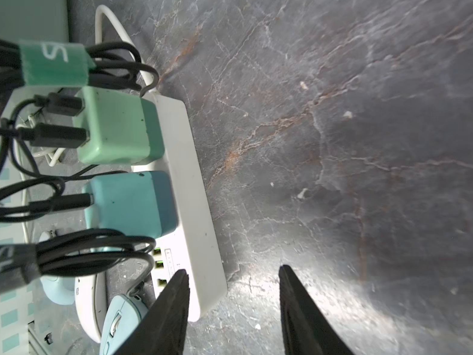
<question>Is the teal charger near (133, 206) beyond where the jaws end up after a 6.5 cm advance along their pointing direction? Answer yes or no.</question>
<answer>no</answer>
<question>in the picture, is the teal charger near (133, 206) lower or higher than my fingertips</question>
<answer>higher</answer>
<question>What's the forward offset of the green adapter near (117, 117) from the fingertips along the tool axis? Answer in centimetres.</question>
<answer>5.8 cm</answer>
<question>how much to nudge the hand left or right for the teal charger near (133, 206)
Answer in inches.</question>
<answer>left by 2.3 in</answer>
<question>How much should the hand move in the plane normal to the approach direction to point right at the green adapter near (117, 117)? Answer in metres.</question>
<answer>left by 0.070 m / up by 0.061 m</answer>
